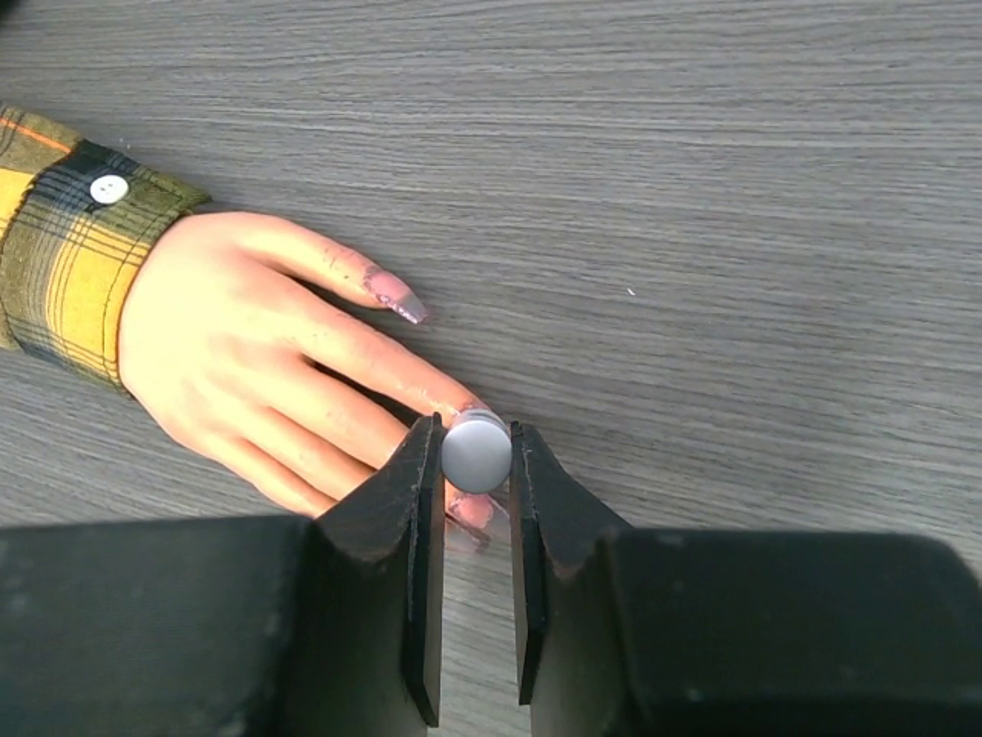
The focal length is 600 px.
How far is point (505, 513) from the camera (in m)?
0.183
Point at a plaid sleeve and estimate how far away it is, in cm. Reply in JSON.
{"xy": [72, 252], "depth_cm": 20.8}
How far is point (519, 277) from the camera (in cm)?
20.0
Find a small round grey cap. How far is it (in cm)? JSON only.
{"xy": [476, 459], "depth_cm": 12.8}
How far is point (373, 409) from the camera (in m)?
0.184
